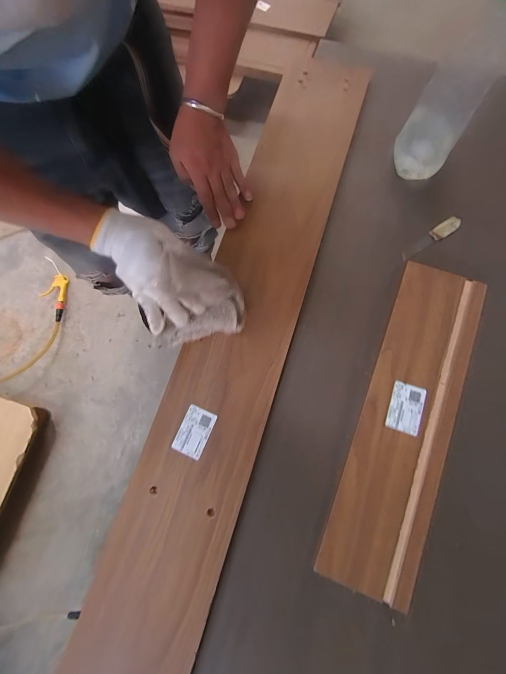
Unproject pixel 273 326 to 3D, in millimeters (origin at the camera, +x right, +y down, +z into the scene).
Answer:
(29, -15, 401)

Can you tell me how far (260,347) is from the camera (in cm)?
39.4

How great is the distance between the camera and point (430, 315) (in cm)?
39.0

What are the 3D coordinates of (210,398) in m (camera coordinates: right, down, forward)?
(-0.058, 0.083, 0.384)

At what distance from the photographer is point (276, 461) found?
378 millimetres

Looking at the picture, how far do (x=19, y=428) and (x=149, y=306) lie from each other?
35.20 inches

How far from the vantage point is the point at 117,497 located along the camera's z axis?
3.222 ft

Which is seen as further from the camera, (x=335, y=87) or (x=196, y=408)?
(x=335, y=87)

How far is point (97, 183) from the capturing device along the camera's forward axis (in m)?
0.52

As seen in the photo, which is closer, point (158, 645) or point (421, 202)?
point (158, 645)

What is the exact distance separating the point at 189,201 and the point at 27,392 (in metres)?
0.98

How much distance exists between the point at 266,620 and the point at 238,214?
0.53 m

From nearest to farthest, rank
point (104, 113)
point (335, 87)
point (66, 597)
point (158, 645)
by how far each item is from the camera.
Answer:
point (158, 645) < point (104, 113) < point (335, 87) < point (66, 597)

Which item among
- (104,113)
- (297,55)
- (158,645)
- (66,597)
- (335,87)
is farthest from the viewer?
(297,55)

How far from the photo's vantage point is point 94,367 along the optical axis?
1.08 metres

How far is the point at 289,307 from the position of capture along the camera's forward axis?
40.6 cm

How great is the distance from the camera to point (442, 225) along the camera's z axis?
16.77 inches

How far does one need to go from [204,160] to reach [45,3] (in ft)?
0.82

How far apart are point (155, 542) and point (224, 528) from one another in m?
0.09

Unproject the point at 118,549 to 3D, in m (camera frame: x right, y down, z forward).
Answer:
(-0.162, 0.256, 0.342)

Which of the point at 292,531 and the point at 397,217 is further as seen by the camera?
the point at 397,217

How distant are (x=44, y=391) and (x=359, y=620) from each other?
117.3 centimetres

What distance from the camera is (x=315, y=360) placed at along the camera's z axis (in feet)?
1.35
